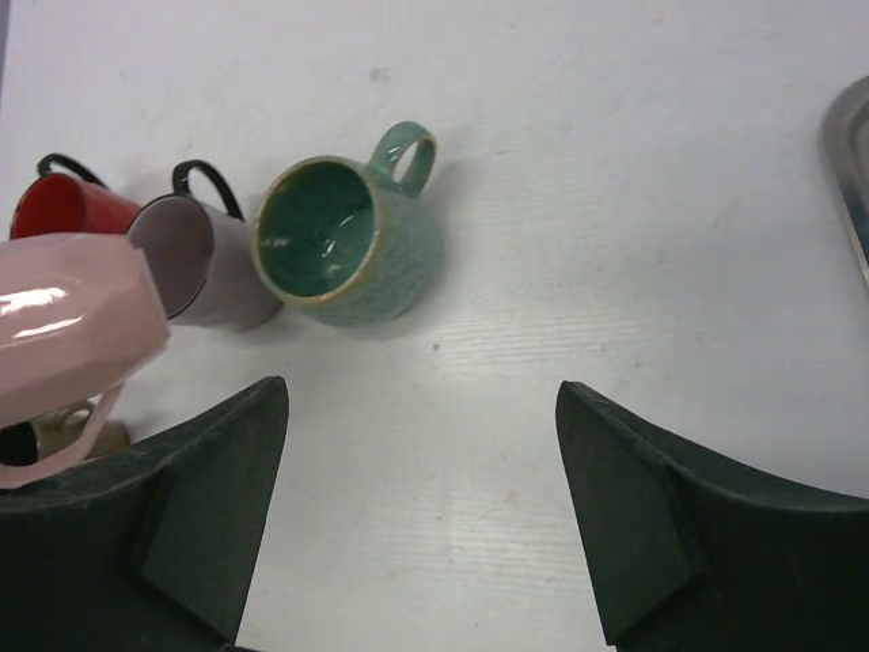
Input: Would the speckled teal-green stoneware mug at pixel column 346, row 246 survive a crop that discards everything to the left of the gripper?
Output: No
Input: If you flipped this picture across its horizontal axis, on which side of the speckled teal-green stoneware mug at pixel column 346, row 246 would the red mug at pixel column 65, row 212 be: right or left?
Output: Left
